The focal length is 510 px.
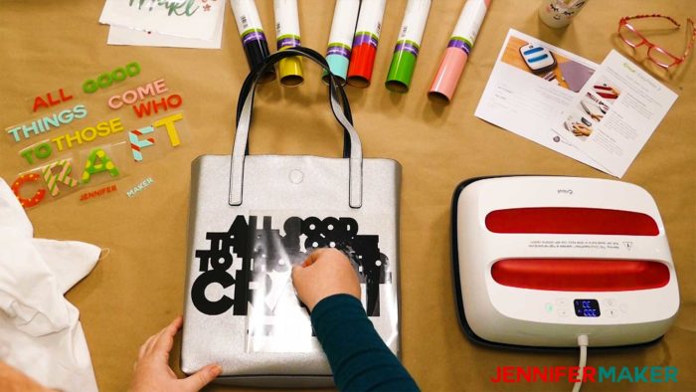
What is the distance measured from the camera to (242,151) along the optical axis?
670mm

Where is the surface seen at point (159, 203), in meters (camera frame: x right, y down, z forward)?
(-0.28, 0.01, 0.75)

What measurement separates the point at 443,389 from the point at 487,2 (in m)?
0.60

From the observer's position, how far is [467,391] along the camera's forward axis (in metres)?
0.66

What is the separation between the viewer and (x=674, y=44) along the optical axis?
864 millimetres

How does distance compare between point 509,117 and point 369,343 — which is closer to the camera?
point 369,343

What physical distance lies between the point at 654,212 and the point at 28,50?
966mm

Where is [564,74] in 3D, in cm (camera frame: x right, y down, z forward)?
(35, -20, 83)

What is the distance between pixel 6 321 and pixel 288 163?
40 cm

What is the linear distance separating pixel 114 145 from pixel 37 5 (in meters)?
0.31

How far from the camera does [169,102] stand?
2.63ft

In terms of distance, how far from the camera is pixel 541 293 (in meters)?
0.61

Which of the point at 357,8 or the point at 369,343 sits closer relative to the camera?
the point at 369,343

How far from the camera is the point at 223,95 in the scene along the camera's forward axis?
0.81 metres

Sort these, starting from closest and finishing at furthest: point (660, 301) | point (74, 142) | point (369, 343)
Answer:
point (369, 343), point (660, 301), point (74, 142)

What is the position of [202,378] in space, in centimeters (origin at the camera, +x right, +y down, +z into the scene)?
(-17, 21, 60)

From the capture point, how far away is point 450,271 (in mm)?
716

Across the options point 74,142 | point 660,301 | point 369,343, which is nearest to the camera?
point 369,343

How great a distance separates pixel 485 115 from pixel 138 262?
563 millimetres

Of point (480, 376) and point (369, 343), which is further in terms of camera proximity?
point (480, 376)

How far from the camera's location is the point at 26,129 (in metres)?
0.78

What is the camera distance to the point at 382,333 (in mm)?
628

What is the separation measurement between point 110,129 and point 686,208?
0.88 m
